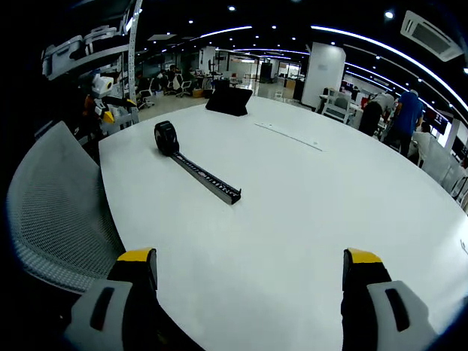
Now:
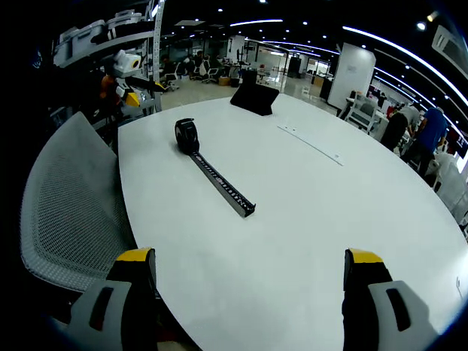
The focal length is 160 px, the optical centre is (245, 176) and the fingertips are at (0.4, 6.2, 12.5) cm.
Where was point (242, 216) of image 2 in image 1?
[229, 204]
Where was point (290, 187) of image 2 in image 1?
[274, 174]
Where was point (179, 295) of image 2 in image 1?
[173, 294]
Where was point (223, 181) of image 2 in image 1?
[206, 174]
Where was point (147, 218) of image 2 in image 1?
[133, 218]
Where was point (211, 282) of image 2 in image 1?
[204, 275]
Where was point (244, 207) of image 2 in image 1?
[230, 194]
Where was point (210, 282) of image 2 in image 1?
[204, 275]
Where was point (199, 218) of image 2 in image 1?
[185, 211]
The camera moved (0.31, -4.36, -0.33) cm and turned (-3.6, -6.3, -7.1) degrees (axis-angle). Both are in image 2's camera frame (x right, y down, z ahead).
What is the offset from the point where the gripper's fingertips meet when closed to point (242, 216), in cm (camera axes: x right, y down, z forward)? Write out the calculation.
Match in image 1: (229, 204)
Lens distortion: small
Without the rotation = (229, 204) rotated by (3.6, 6.3, 7.1) degrees = (244, 193)
Shift in y = 193 − 216 = -23 px
Pixels from centre = 193 − 176 = 17 px
Depth = (focal length × move down − pixels from centre × move ahead) / shift = (160 × (-4.36) − 17 × (-0.33)) / (-23) = (-697.6 − (-5.61)) / (-23) = -691.99 / (-23) = 30.1 cm
Right of the camera = (x − centre x) × depth / focal length = (242 − 245) × 30.1 / 160 = -0.6 cm
Down from the camera = (y − centre y) × depth / focal length = (216 − 176) × 30.1 / 160 = 7.5 cm
From the fingertips = (right, down, depth) − fingertips = (-0.6, 7.5, 30.1) − (0.4, 6.2, 12.5) = (-1.0, 1.3, 17.6) cm
If I closed now, would that point be between the fingertips? no
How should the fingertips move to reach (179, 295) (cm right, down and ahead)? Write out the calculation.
Match in image 1: (173, 294)
Lens distortion: too large to triangulate
Depth ≈ 17.1 cm
Right of the camera ≈ -9.6 cm
Down from the camera ≈ 17.3 cm
From the fingertips = (right, down, depth) − fingertips = (-9.6, 17.3, 17.1) − (0.4, 6.2, 12.5) = (-10.0, 11.1, 4.6) cm
If I closed now, would that point be between the fingertips? no
